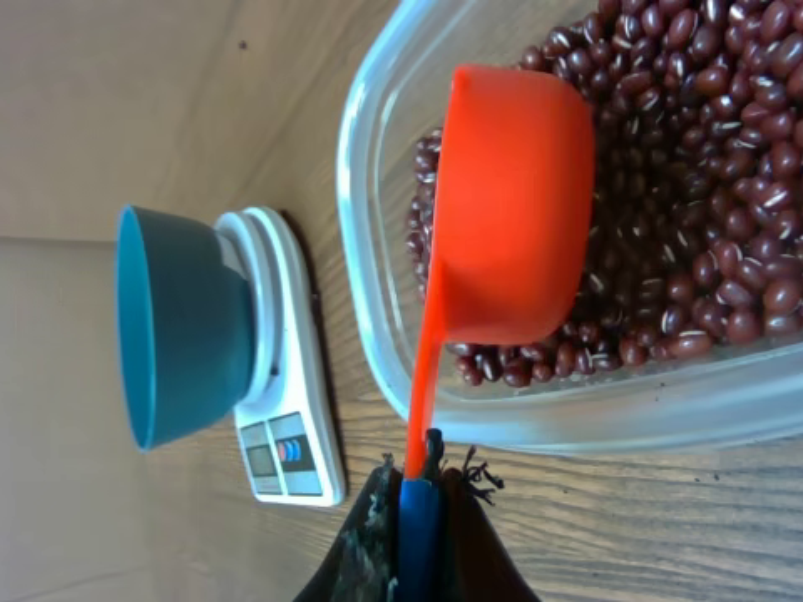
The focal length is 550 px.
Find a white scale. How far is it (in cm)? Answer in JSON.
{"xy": [288, 440], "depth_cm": 36.8}
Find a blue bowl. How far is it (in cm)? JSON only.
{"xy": [183, 298], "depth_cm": 31.5}
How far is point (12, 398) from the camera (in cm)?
94.0
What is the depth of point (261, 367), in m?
0.36
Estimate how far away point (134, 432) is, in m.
0.39
